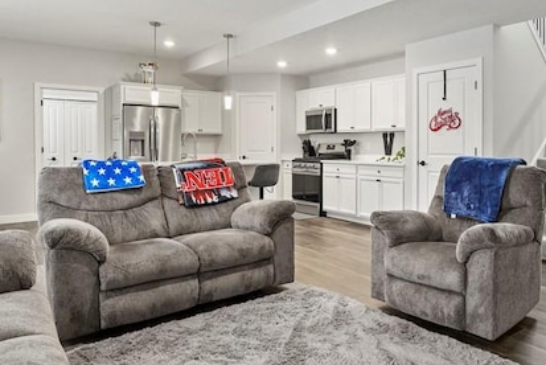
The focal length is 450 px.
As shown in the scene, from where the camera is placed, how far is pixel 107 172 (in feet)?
11.2

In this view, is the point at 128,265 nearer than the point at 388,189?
Yes

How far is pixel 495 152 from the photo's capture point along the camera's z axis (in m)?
4.46

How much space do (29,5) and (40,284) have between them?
3952 millimetres

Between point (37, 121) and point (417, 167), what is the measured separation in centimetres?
531

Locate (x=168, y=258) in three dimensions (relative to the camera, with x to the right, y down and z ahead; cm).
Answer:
(-63, 46, 290)

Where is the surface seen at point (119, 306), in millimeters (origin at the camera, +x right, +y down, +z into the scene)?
(-872, 708, 2773)

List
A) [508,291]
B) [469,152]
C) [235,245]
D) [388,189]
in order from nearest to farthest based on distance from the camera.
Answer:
[508,291] < [235,245] < [469,152] < [388,189]

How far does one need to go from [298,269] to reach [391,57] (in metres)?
3.84

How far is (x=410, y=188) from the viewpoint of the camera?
536cm

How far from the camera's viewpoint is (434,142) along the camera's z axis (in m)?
5.03

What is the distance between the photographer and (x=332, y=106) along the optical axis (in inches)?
281

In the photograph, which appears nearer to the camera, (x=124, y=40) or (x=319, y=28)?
(x=319, y=28)

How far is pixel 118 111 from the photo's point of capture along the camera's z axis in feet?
22.6

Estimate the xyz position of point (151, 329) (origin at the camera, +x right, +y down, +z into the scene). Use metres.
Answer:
(-0.70, 0.86, 2.79)

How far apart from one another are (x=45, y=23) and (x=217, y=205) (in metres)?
3.69

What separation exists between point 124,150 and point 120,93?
0.83m

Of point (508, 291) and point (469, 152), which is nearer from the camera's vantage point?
point (508, 291)

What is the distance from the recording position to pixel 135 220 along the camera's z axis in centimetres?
338

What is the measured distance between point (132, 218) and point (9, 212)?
13.9 feet

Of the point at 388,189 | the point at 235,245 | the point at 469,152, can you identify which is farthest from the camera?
the point at 388,189

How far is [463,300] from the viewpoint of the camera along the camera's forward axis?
2438 millimetres

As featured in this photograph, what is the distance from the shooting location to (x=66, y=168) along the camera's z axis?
3.34m
